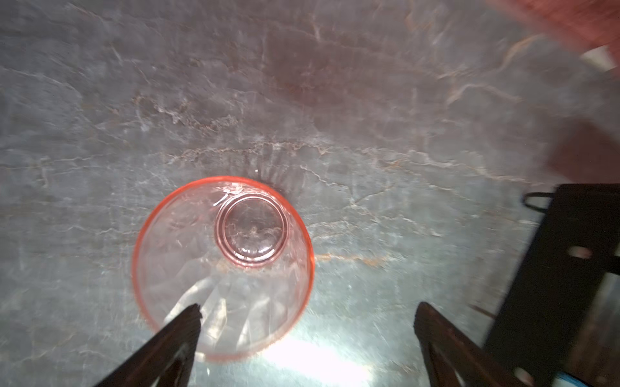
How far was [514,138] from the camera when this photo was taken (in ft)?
0.695

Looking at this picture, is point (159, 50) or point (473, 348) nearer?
point (473, 348)

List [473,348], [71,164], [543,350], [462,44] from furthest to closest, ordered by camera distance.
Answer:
[462,44] → [71,164] → [543,350] → [473,348]

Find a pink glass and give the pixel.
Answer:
(223, 268)

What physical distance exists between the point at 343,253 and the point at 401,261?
0.057 meters

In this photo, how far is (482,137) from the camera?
0.685 feet

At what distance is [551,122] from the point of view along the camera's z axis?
0.704ft

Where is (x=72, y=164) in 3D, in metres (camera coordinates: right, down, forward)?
(-0.191, -0.021, 0.177)

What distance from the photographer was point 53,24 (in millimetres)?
170

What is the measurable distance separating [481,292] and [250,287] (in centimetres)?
22.6

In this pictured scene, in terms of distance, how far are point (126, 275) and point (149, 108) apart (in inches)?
5.23

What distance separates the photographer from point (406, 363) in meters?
0.213

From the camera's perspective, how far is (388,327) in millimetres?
210

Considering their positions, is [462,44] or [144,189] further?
[462,44]

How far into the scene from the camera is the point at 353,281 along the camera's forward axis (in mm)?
204

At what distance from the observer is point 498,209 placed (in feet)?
0.702

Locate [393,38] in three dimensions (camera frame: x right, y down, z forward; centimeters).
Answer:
(7.7, -12.9, 19.6)

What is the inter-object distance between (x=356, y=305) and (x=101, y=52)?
296 mm
